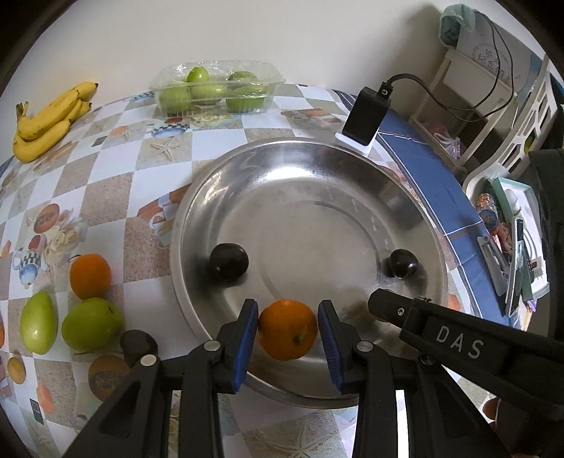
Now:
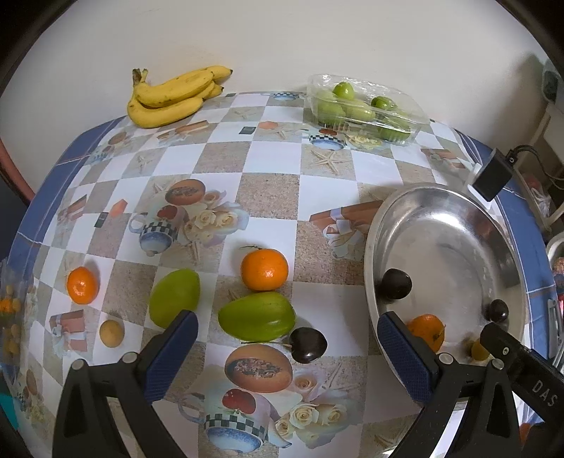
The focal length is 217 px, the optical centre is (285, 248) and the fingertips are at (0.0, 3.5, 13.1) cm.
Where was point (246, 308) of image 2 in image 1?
[73, 318]
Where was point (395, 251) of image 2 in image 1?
[232, 223]
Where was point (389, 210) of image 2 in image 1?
[209, 180]
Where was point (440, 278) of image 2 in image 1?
[308, 241]
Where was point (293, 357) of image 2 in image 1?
[126, 363]
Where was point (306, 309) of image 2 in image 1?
[138, 309]
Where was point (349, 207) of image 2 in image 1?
[179, 189]
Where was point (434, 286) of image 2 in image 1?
[300, 252]
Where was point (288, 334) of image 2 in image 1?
[118, 340]
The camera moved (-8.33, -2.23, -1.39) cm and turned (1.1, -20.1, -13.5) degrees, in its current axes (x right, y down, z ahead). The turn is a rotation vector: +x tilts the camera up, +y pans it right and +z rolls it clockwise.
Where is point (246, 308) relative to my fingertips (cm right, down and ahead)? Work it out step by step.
Match in image 1: (73, 318)
Lens distortion: too large to triangulate
Depth ≈ 14.1 cm
Right of the camera ≈ -2.6 cm
Down from the camera ≈ 4.1 cm
From the fingertips = (right, down, depth) - fingertips = (-2.6, 4.1, 14.1) - (0.0, 3.5, 13.1) = (-2.6, 0.6, 1.0) cm
Is that point where the fingertips would close? maybe
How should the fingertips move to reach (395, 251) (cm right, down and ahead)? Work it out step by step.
Match in image 1: (232, 223)
Lens distortion: too large to triangulate
Depth ≈ 19.1 cm
Right of the camera ≈ 10.6 cm
Down from the camera ≈ 0.3 cm
From the fingertips = (right, down, depth) - fingertips = (10.6, 0.3, 19.1) - (0.0, 3.5, 13.1) = (10.6, -3.2, 6.0) cm
Is that point where the fingertips would close? no
